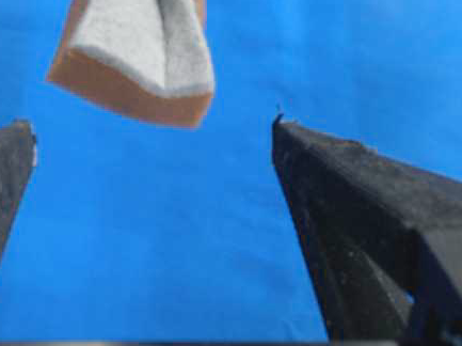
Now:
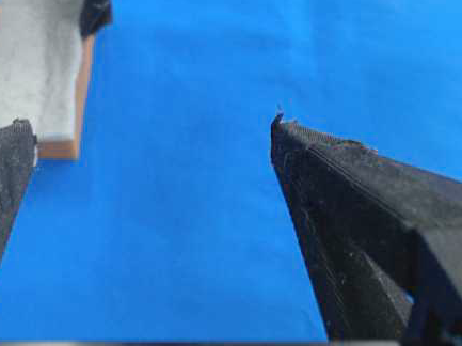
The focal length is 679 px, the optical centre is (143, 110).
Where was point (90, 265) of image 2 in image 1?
[80, 265]
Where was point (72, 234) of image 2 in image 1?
[62, 232]
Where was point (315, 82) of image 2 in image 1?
[309, 86]
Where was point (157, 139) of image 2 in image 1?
[150, 138]
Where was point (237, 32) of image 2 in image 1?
[233, 31]
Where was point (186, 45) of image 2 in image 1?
hidden
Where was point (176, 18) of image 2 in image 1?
hidden
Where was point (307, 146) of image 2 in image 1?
on the gripper
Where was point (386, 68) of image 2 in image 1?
[380, 75]
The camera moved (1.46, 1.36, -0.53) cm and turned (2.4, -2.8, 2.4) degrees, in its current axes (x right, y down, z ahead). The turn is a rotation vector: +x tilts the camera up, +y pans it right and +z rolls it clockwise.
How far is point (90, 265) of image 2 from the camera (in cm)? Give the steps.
Same point in image 1: (80, 265)
Lens distortion: small
Without the rotation = (80, 265) rotated by (-2.4, 2.8, -2.4) degrees = (120, 297)
Parallax in y = 297 - 265 = 32 px
Pixels from centre = 297 - 110 = 187 px
Depth = (focal length * move down - pixels from centre * move ahead) / parallax = (679 * 1.36 - 187 * (-0.53)) / 32 = (923.44 - (-99.11)) / 32 = 1022.55 / 32 = 32.0 cm
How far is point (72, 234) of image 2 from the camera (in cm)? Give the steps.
Same point in image 1: (62, 232)
Lens distortion: small
Without the rotation = (62, 232) rotated by (-2.4, 2.8, -2.4) degrees = (101, 264)
Parallax in y = 264 - 234 = 30 px
Pixels from centre = 264 - 110 = 154 px
Depth = (focal length * move down - pixels from centre * move ahead) / parallax = (679 * 1.36 - 154 * (-0.53)) / 30 = (923.44 - (-81.62)) / 30 = 1005.06 / 30 = 33.5 cm
